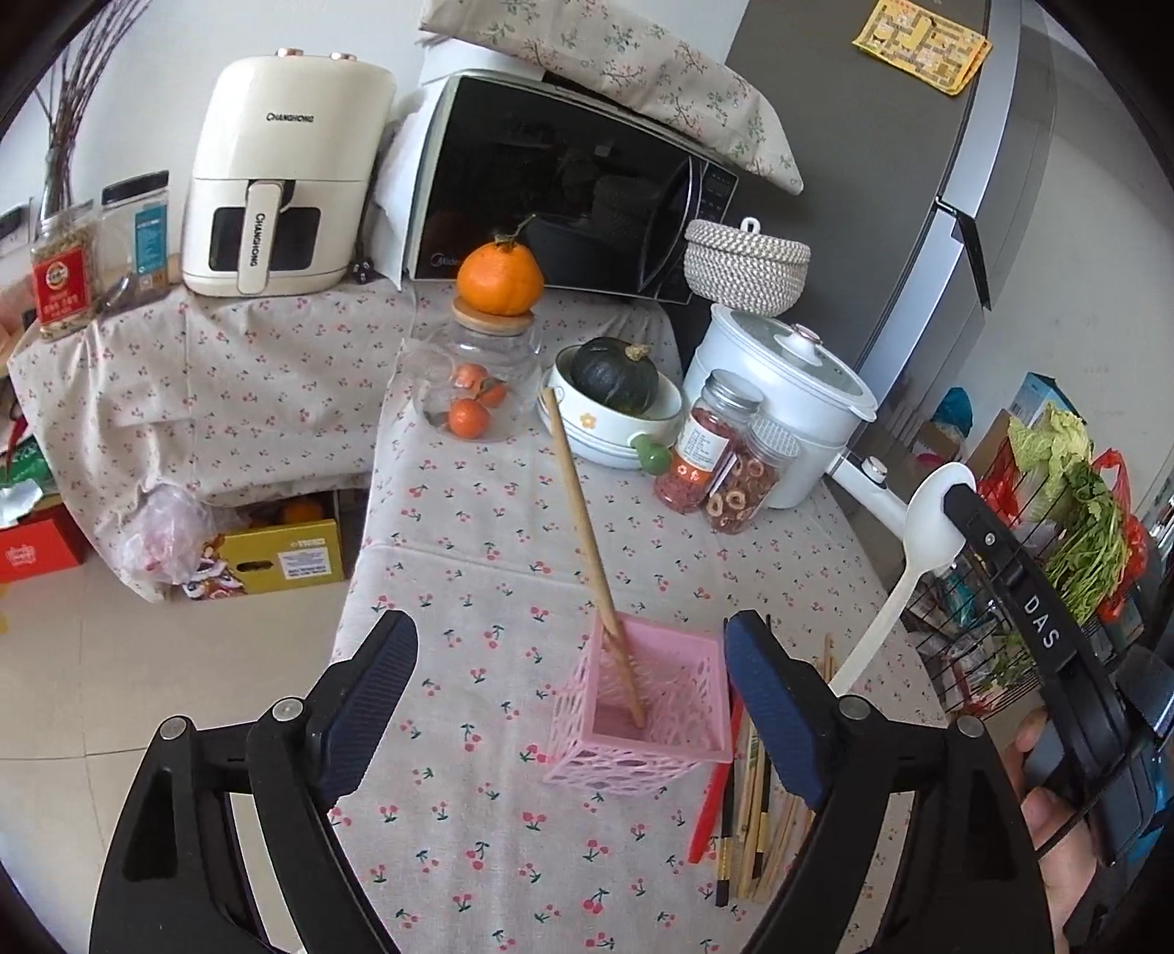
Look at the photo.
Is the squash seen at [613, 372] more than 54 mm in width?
Yep

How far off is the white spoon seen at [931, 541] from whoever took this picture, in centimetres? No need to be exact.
16

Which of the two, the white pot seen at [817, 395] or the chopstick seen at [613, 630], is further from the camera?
white pot

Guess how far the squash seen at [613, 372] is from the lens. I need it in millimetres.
453

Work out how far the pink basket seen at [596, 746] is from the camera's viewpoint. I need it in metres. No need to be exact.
0.18

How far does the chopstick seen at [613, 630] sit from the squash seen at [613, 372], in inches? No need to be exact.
12

